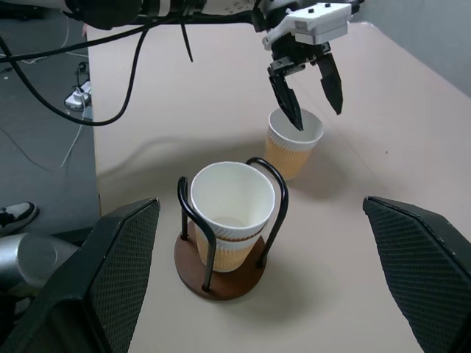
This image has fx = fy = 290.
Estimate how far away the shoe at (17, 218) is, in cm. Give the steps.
Actual span ≈ 9.0 cm
Edge pixels: (14, 205), (20, 228)
Span in the image = √((20 − 14)² + (228 − 205)²) = 24 px
Distance = focal length × actual span / span in the image = 290 × 9.0 / 24 = 108.8 cm
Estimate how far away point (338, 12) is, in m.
0.265
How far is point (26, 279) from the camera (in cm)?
39.3
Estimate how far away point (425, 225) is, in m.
0.073
